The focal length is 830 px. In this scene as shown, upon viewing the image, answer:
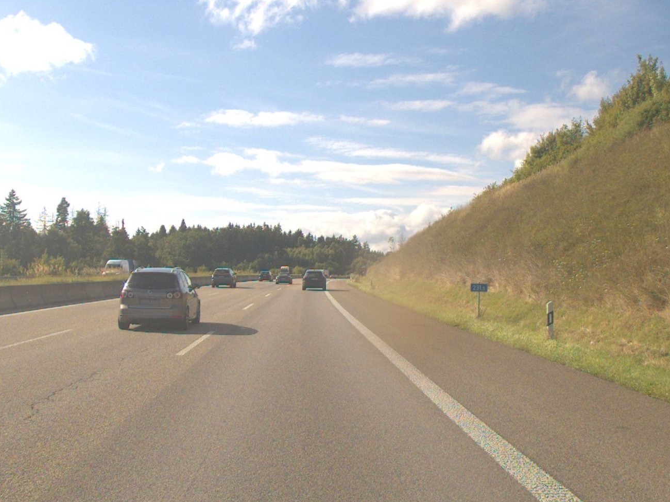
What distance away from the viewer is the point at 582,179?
159ft

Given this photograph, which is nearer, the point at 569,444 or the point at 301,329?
the point at 569,444

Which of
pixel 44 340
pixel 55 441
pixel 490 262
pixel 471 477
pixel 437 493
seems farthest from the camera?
pixel 490 262

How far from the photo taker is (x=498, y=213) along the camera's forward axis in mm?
63119

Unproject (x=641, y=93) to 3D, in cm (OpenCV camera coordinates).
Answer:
(2281, -1114, 6287)

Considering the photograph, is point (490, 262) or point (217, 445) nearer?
point (217, 445)

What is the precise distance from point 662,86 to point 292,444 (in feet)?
183

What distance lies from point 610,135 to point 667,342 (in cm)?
4138

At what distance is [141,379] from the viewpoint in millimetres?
11605

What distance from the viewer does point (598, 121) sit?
69823 mm

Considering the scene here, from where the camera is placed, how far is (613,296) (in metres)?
23.2

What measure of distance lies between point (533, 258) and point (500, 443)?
85.3ft

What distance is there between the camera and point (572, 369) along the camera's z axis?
535 inches

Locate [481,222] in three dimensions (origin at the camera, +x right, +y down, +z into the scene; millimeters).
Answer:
(11581, -2127, 66344)

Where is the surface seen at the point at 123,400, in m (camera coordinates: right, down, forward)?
(-2.50, 1.69, 9.75)

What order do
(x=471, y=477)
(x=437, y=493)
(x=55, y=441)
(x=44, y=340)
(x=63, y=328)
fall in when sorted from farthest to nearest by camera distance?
(x=63, y=328), (x=44, y=340), (x=55, y=441), (x=471, y=477), (x=437, y=493)

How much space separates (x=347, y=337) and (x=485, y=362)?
5.24 meters

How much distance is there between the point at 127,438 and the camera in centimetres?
742

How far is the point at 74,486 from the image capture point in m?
5.82

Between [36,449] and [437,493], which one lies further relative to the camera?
[36,449]

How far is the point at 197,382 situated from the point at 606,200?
30.3m

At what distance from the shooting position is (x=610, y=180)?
137 ft

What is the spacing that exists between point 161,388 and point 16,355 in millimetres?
5112
